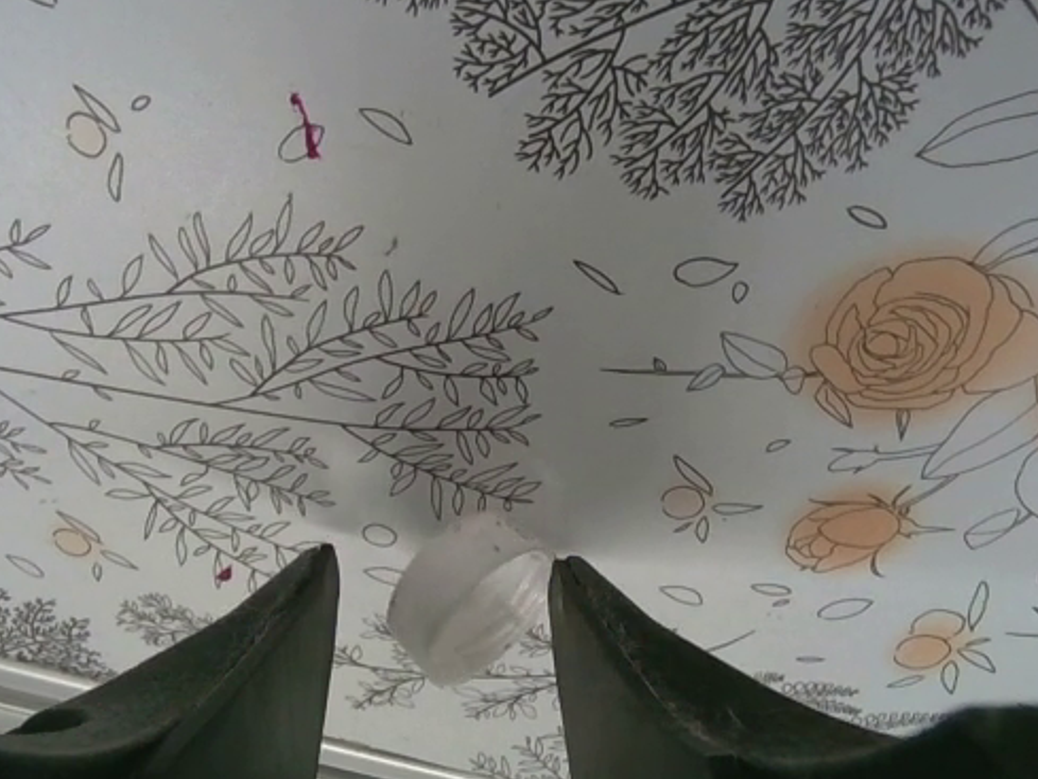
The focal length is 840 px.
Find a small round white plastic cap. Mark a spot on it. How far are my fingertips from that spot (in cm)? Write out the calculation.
Where the fingertips would meet: at (440, 569), depth ≈ 14.9 cm
Small round white plastic cap: at (468, 597), depth ≈ 14.6 cm
Ahead = object depth - fingertip depth = 14.6 - 14.9 = -0.3 cm
Right of the fingertips ≈ 0.5 cm
Down from the fingertips ≈ 0.5 cm
Total distance = sqrt(ahead^2 + right^2 + down^2) = sqrt((-0.3)^2 + 0.5^2 + 0.5^2) = 0.8 cm
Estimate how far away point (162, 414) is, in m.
0.145
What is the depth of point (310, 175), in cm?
11.7
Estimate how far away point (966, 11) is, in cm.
9.8
